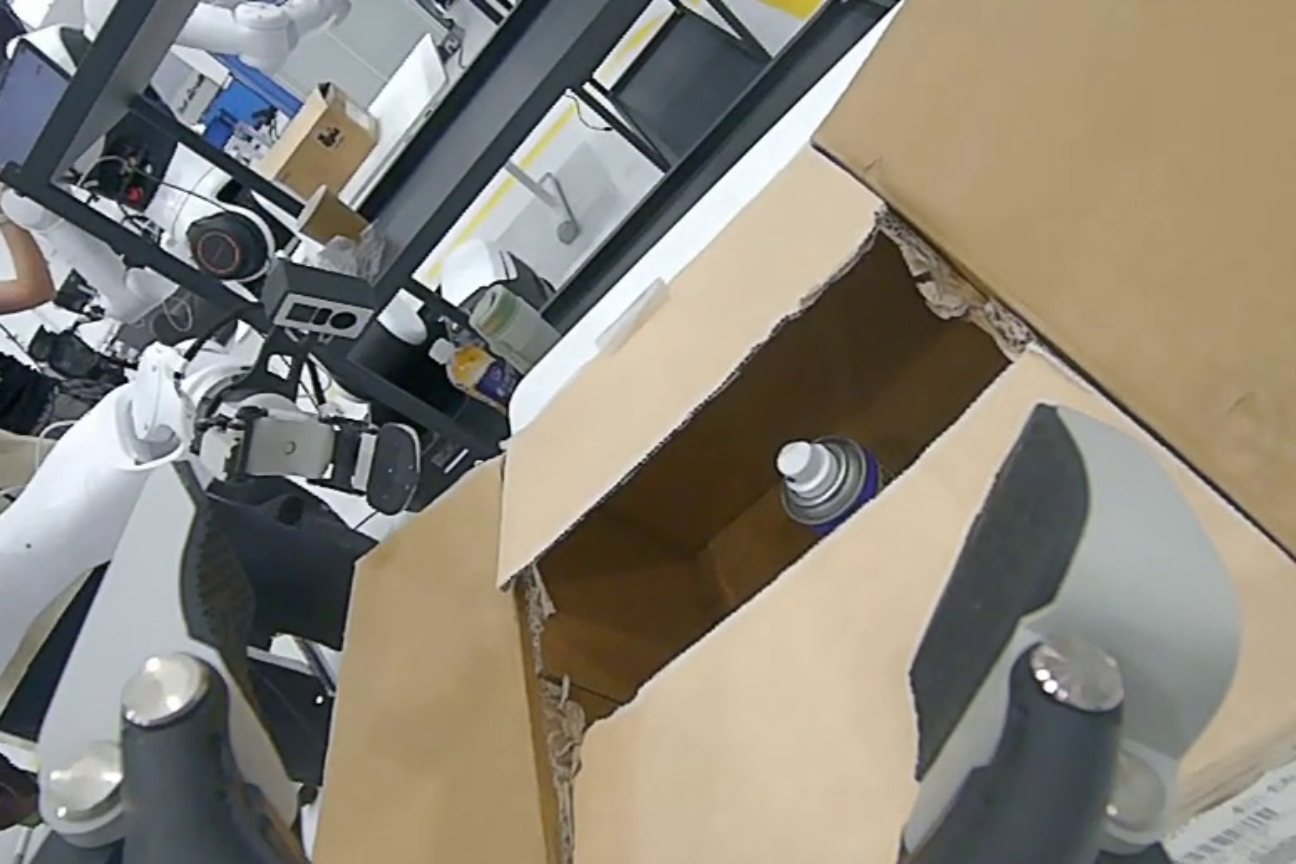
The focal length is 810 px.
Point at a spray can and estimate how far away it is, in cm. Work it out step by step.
Position in the image: (822, 476)
Opposite edges: (780, 494), (880, 472)
Size in the image = √((880 − 780)² + (494 − 472)²) = 102 px
Real size ≈ 4.0 cm
Depth = focal length × real size / size in the image = 810 × 4.0 / 102 = 31.8 cm
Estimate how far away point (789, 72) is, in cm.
115.8
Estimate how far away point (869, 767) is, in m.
0.211
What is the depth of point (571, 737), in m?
0.316
